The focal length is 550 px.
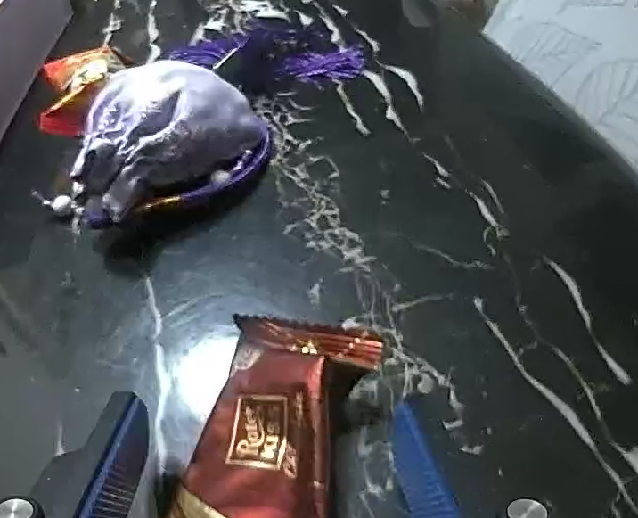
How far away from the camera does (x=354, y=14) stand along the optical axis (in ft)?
0.98

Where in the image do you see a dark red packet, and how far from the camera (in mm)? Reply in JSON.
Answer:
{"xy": [274, 453], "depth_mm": 114}

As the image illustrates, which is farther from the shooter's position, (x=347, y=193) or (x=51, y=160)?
(x=51, y=160)

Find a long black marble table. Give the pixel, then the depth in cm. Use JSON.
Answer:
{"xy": [505, 221], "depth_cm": 17.4}

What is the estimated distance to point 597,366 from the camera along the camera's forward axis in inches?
5.30

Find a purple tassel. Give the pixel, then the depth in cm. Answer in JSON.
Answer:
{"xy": [291, 56], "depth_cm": 25.8}

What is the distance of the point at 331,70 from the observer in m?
0.25

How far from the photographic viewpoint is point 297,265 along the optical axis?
0.554 ft

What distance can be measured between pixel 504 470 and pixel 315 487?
46 millimetres

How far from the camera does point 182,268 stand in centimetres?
17.2

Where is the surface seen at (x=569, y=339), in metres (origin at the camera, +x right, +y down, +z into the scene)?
(0.071, 0.022, 0.142)

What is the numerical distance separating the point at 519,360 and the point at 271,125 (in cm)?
13.9

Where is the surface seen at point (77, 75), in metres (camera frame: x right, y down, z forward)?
(-0.105, -0.081, 0.215)

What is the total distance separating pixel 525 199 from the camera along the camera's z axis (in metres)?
0.18

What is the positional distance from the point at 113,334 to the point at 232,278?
0.04 meters

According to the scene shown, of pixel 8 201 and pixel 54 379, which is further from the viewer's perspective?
pixel 8 201

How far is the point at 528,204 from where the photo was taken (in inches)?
7.06

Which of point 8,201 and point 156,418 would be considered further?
point 8,201

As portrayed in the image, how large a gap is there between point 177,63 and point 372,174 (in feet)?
0.28

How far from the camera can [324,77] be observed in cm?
24.8
